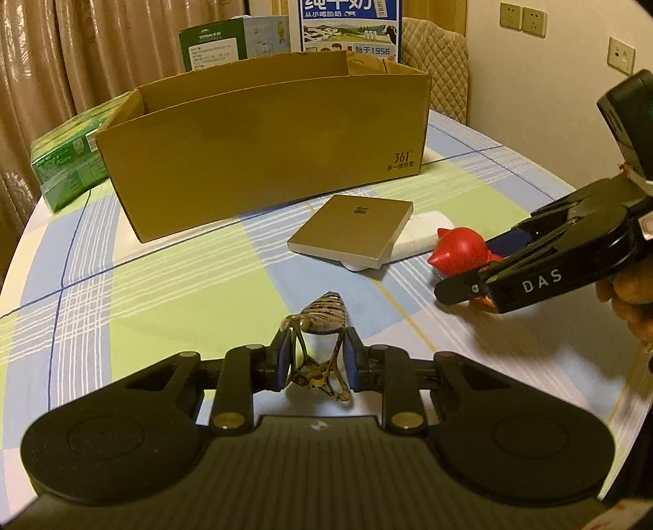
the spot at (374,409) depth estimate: 16.2 centimetres
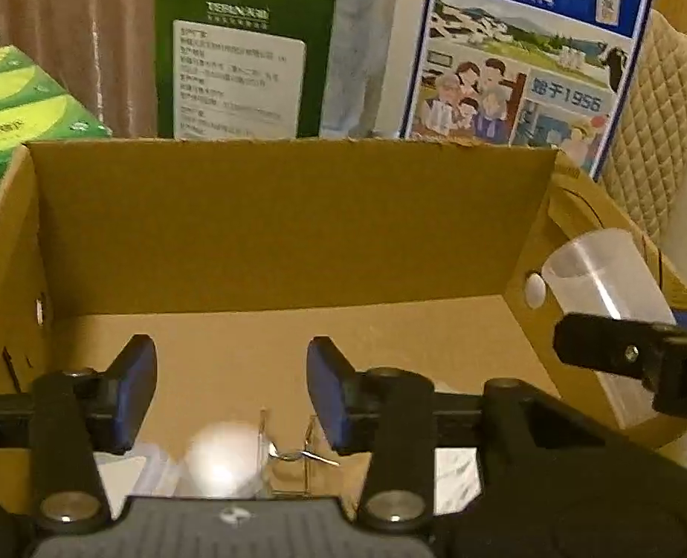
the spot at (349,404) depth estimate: 10.4 centimetres
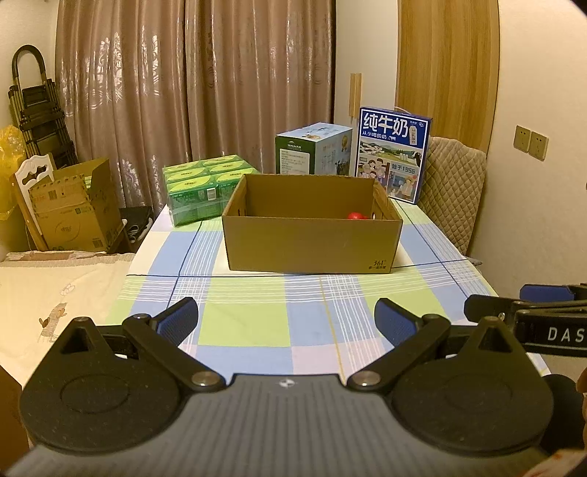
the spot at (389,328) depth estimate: 11.9 centimetres
